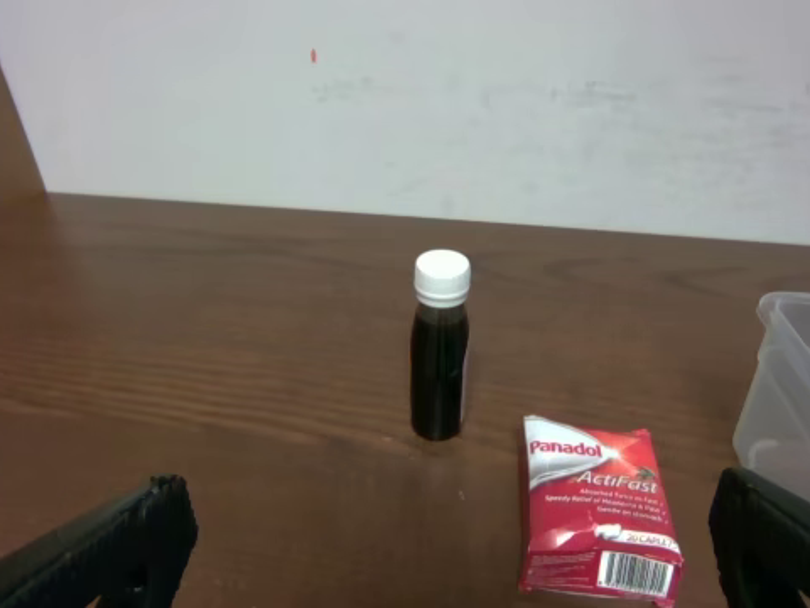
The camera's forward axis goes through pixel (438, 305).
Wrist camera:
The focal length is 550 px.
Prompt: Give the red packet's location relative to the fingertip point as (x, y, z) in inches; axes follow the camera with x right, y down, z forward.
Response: (2.9, 2.9, 5.7)

